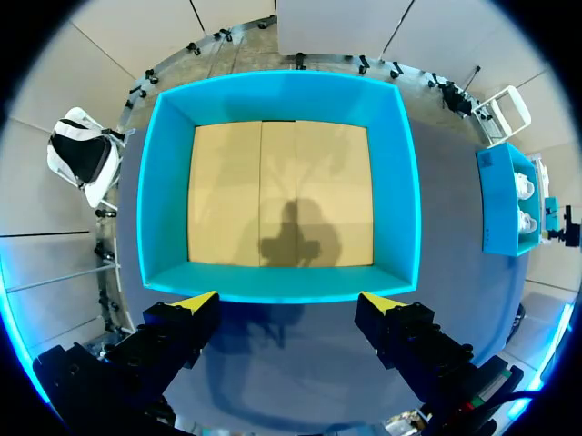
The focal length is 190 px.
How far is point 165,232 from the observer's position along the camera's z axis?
26.2 centimetres

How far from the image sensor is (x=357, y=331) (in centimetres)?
34.4

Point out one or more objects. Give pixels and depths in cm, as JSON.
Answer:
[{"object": "tan cardboard floor", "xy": [282, 191], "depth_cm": 33.8}]

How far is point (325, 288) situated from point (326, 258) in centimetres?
11.1

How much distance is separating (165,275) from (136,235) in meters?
0.20

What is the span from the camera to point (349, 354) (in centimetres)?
34.4

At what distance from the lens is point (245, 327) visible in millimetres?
342

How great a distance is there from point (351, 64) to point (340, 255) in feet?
5.27

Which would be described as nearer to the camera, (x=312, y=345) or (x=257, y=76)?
(x=257, y=76)

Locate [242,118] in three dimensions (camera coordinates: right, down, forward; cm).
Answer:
(-9.0, -19.9, 32.3)

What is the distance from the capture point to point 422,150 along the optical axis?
0.34m

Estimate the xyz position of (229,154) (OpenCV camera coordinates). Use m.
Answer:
(-0.113, -0.128, 0.336)

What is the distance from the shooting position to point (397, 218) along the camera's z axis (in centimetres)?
25.3

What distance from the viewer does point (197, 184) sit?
0.34 m

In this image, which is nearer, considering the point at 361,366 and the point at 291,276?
the point at 291,276

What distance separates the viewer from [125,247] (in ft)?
1.12

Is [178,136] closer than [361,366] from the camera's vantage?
Yes

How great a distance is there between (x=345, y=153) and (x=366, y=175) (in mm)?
57
